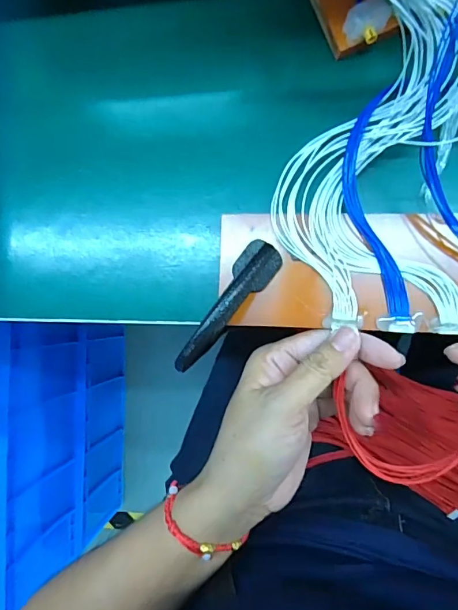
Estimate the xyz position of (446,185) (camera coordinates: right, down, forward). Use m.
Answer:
(0.139, -0.077, 0.288)

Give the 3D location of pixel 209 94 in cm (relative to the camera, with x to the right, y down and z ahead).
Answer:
(-1.4, -15.4, 32.8)

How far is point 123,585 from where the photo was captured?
0.966 ft

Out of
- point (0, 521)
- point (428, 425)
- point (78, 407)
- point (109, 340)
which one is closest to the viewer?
point (428, 425)

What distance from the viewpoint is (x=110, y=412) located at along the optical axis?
0.989 meters

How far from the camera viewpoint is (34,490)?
28.86 inches

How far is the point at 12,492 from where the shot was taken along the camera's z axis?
26.31 inches

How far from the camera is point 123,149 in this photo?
330 millimetres

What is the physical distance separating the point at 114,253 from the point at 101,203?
39 millimetres

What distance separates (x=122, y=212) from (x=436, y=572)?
350 millimetres

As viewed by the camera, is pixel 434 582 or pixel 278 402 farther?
pixel 434 582

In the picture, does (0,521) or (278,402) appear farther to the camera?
(0,521)

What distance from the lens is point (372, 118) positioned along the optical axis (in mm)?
270

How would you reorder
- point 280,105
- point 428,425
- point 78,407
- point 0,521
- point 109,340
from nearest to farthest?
point 280,105 < point 428,425 < point 0,521 < point 78,407 < point 109,340

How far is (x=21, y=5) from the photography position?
35.0 cm

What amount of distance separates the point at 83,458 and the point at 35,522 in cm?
14.4

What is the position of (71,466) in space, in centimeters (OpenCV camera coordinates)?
(-29.6, 30.2, 83.9)

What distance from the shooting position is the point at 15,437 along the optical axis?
0.669 meters

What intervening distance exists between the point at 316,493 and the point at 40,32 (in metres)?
0.438

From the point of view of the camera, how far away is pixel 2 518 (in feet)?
2.081

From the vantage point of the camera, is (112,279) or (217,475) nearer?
(217,475)

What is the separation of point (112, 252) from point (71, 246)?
0.031 m

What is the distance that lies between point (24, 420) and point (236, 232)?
565mm
